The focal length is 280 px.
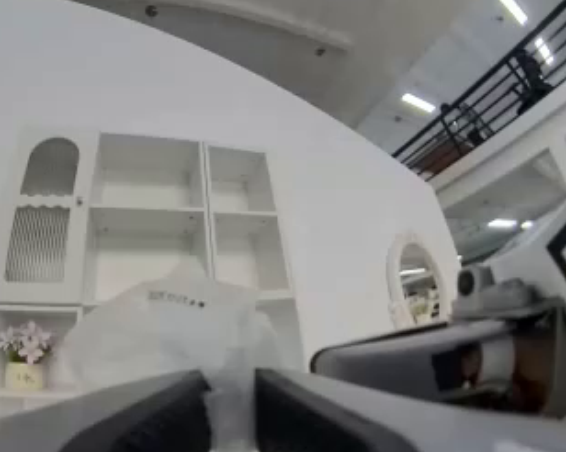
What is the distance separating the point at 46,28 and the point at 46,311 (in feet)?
6.179

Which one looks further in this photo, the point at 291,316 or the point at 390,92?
the point at 390,92

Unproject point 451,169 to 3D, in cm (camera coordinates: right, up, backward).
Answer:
(225.0, 73.7, -353.7)

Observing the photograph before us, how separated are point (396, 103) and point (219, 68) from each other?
500.5 cm

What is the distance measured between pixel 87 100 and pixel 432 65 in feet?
18.810

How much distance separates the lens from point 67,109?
3.463 ft

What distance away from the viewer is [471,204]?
144.95 inches

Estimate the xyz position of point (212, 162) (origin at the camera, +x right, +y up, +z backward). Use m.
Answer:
(-0.299, 0.278, -1.155)

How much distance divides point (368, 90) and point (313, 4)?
2.005 m

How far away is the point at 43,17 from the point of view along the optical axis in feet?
3.936

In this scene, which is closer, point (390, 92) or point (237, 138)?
point (237, 138)

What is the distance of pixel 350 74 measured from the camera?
17.273 ft

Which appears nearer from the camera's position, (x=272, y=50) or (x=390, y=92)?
(x=272, y=50)

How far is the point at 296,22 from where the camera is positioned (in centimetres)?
432.4

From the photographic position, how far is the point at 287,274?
3.305 ft

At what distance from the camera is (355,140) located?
6.712 feet

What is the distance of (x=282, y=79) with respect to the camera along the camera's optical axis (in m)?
5.140
